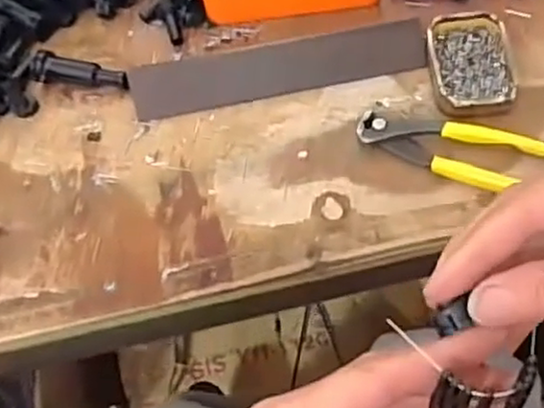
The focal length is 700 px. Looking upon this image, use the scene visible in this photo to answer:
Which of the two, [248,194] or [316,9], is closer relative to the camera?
[248,194]

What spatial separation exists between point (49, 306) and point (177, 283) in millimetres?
78

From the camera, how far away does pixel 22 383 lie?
100.9cm

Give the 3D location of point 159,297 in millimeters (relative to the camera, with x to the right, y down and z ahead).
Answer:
(-67, 58, 459)

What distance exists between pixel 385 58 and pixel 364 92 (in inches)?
1.28

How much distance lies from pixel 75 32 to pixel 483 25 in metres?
0.32

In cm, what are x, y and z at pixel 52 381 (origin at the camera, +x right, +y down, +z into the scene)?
(-28.5, 23.7, 101.4)

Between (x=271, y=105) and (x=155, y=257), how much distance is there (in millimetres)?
142

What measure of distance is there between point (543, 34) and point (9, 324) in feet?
1.40

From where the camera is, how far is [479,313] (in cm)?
23.0

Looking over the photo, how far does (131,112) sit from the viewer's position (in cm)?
53.5

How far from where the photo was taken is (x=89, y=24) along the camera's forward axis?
0.59 meters

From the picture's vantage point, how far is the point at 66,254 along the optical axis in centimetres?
48.2

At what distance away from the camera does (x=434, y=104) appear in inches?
19.95

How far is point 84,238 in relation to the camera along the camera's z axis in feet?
1.59

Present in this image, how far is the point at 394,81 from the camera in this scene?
520 mm

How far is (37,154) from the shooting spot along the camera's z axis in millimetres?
529

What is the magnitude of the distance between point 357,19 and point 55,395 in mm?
699

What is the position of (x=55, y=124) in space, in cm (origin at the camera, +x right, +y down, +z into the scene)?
(-15.2, -5.8, 54.1)
